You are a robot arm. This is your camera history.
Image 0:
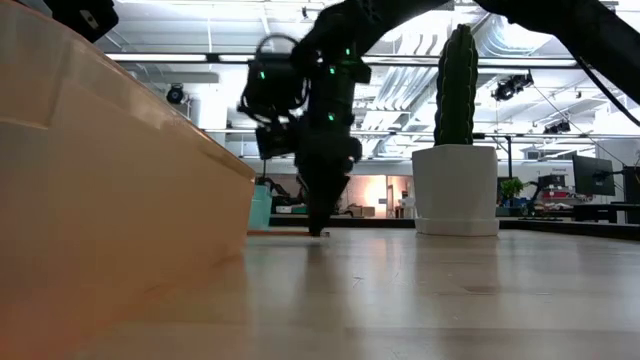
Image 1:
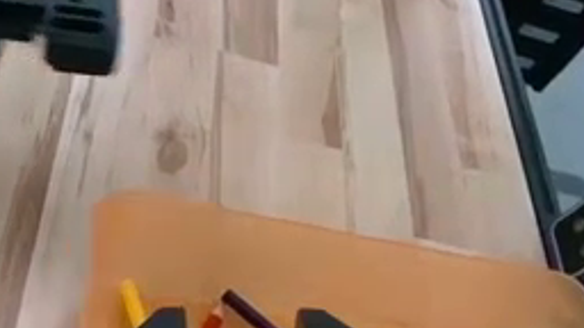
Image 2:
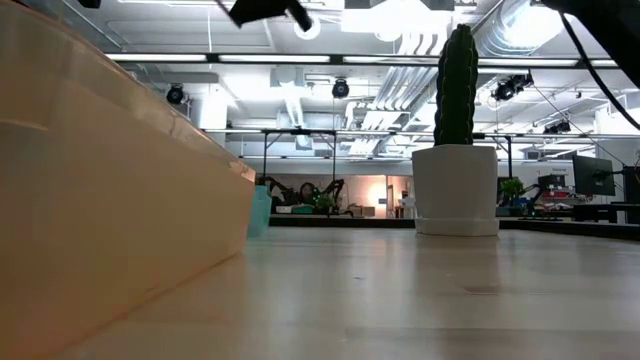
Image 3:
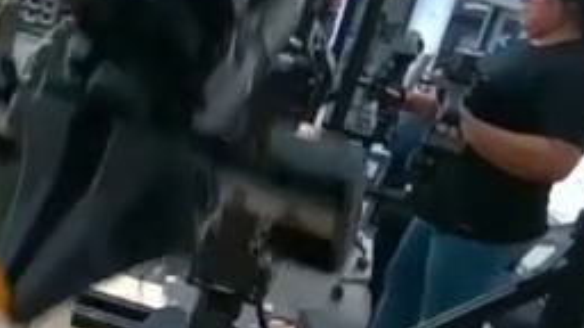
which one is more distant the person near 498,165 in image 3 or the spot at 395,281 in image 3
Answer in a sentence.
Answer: The spot at 395,281 in image 3 is further.
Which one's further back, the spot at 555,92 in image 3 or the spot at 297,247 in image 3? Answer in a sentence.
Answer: It would be the spot at 555,92 in image 3.
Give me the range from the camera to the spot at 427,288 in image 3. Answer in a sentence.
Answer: That's 2204 mm.
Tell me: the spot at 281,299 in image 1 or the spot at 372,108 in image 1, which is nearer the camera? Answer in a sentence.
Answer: The spot at 281,299 in image 1 is closest.
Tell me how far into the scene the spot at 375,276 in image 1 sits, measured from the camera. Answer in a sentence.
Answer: The camera is 374 mm from the spot at 375,276 in image 1.
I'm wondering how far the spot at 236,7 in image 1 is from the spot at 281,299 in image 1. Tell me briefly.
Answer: Best guess: 245 mm.
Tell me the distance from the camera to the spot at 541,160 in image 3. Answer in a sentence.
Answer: I'd say 1956 mm.
